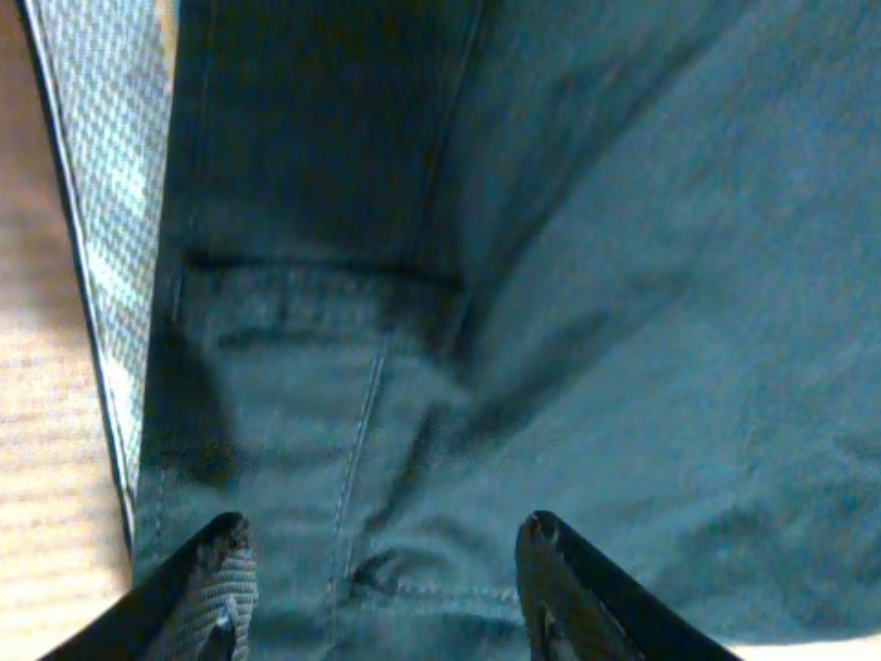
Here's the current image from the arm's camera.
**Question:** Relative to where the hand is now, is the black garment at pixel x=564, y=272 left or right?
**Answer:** Right, that's it.

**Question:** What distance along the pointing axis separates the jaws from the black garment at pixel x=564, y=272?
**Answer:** 4.4 cm along the approach axis.

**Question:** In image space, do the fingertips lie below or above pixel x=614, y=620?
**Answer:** In the frame, the fingertips are above pixel x=614, y=620.

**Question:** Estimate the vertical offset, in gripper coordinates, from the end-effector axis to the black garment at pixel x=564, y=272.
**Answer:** It's 2.9 cm up.

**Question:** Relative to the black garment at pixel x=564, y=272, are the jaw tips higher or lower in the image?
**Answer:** In the image, the jaw tips appear lower than the black garment at pixel x=564, y=272.

